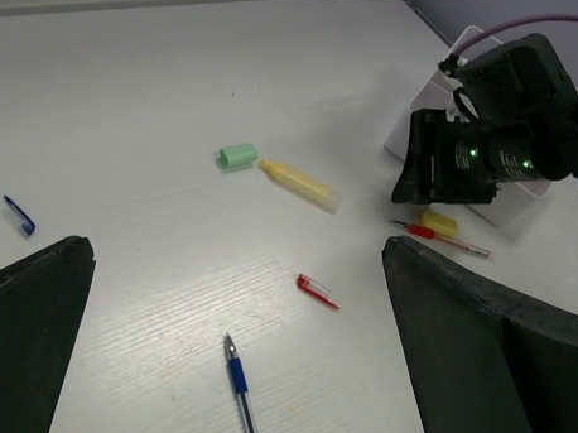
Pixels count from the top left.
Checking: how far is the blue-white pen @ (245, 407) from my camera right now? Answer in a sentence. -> The depth is 0.407m.
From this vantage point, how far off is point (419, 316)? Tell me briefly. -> Roughly 0.124m from the viewpoint.
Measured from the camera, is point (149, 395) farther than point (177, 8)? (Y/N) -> N
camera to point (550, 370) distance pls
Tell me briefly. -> Depth: 0.071m.
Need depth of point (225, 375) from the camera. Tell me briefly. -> Close to 0.421m.
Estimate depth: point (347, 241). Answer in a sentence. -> It's about 0.547m away.
